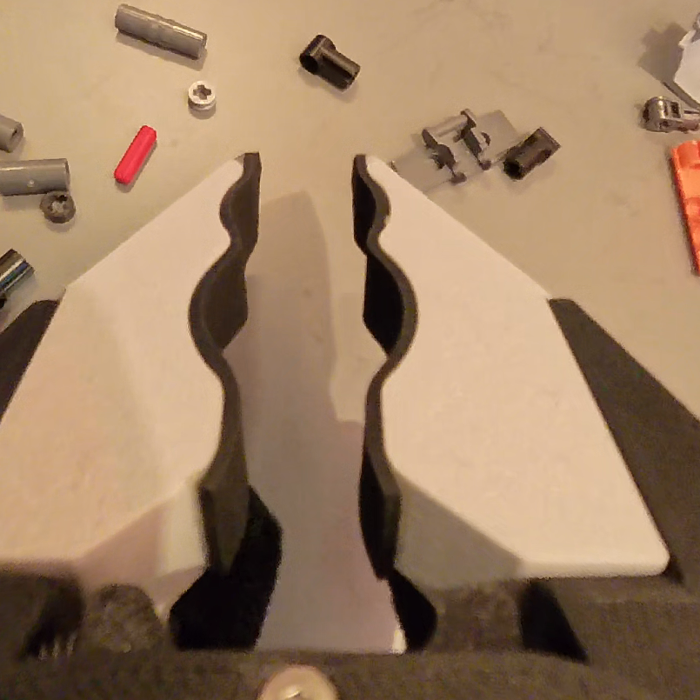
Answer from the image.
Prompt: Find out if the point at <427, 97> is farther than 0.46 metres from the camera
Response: No.

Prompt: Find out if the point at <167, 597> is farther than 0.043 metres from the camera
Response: Yes.

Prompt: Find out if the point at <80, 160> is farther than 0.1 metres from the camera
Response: Yes.

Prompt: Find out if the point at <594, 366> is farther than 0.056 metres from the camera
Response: Yes.

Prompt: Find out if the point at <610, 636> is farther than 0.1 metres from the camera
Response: No.

